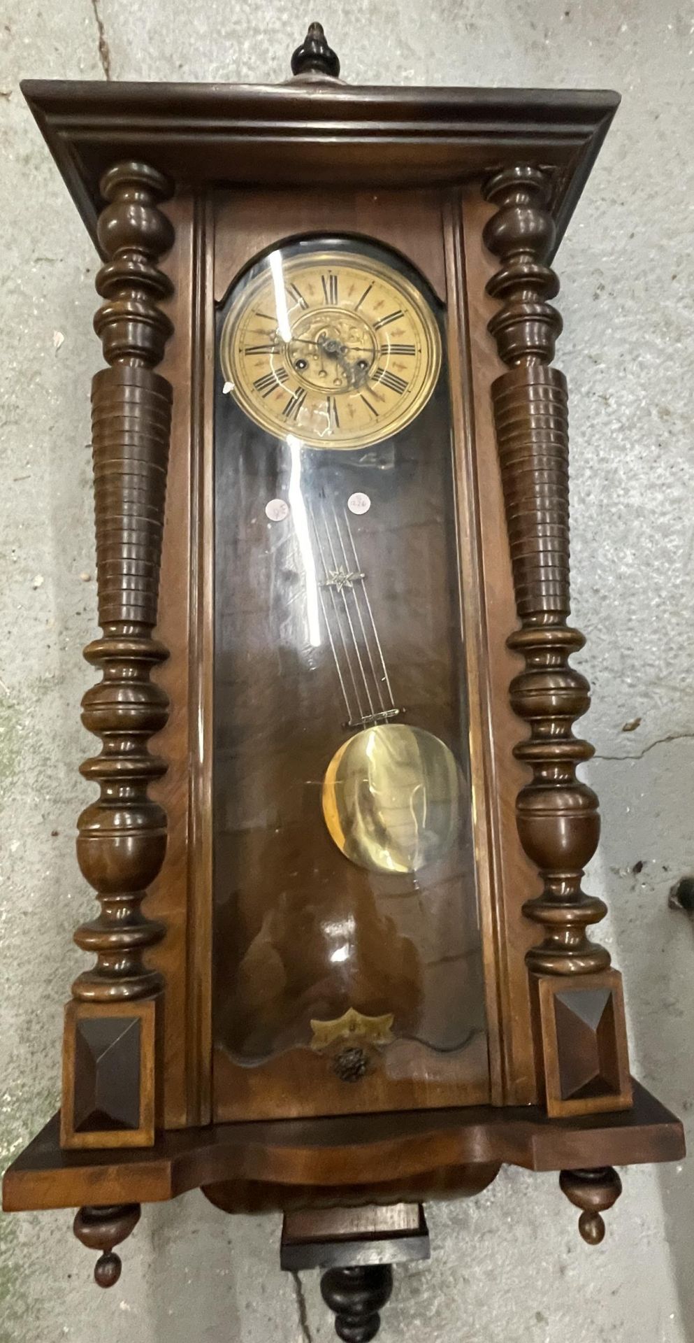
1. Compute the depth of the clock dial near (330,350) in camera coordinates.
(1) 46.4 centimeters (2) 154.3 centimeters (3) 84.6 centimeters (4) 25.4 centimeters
(3) 84.6 centimeters
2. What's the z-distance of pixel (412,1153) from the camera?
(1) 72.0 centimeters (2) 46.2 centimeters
(1) 72.0 centimeters
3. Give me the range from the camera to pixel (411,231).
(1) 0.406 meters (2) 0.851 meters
(2) 0.851 meters
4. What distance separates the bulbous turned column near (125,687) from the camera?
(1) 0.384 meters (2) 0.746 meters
(2) 0.746 meters
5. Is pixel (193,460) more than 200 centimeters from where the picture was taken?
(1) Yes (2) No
(2) No
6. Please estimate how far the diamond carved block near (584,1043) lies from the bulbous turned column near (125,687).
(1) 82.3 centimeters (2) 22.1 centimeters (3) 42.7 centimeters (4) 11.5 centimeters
(3) 42.7 centimeters
